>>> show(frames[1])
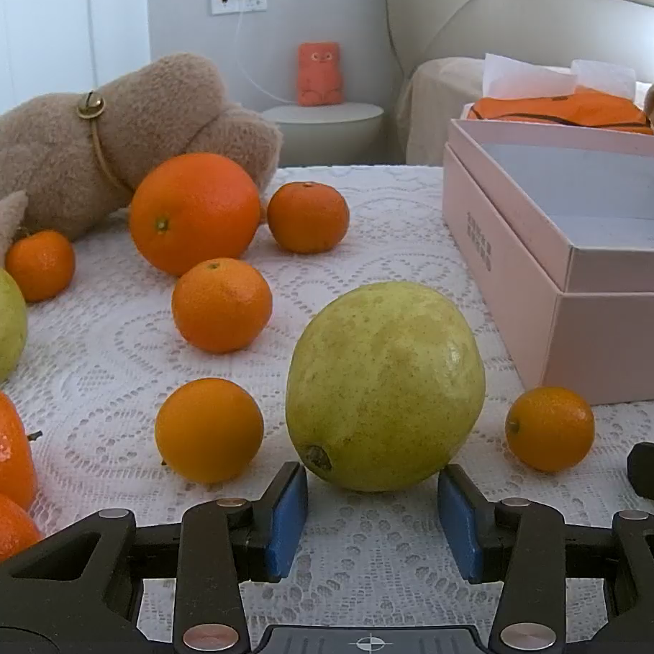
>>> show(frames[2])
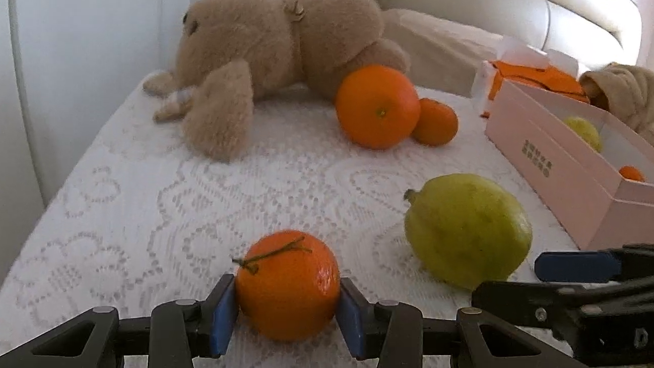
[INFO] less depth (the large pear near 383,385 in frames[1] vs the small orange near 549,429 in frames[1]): The large pear.
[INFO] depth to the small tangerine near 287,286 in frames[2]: 124 mm.
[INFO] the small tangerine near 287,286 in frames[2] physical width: 37 mm.
